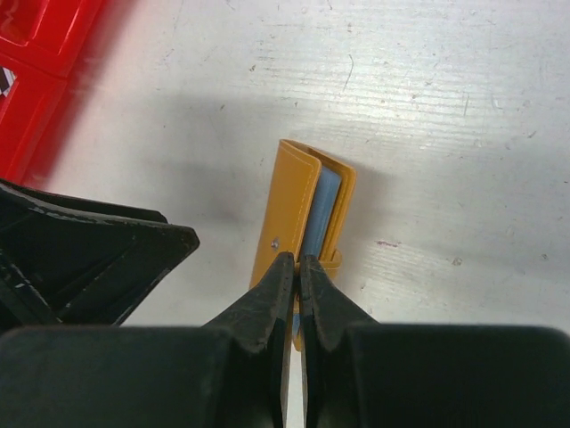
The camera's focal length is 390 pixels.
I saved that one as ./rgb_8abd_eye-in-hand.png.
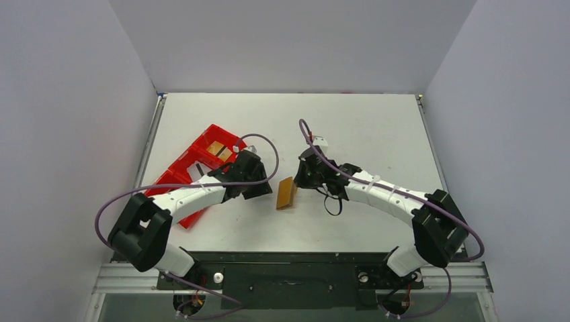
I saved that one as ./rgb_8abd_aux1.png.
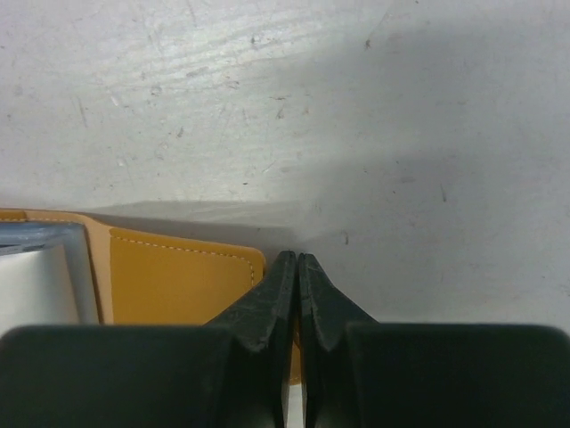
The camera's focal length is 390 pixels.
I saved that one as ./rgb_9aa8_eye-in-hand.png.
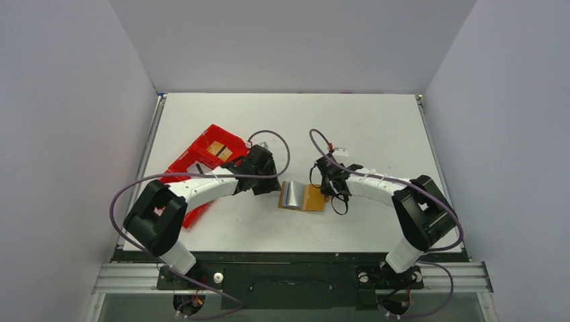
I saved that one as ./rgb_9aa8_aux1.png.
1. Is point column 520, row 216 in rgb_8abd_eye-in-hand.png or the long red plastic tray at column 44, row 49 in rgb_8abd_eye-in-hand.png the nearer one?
Point column 520, row 216 in rgb_8abd_eye-in-hand.png
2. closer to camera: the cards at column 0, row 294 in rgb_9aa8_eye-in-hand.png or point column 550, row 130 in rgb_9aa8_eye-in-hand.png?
Point column 550, row 130 in rgb_9aa8_eye-in-hand.png
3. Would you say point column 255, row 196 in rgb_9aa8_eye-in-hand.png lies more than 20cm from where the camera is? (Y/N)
N
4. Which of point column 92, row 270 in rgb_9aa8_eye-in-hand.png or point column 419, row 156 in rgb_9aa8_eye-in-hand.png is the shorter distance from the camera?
Point column 419, row 156 in rgb_9aa8_eye-in-hand.png
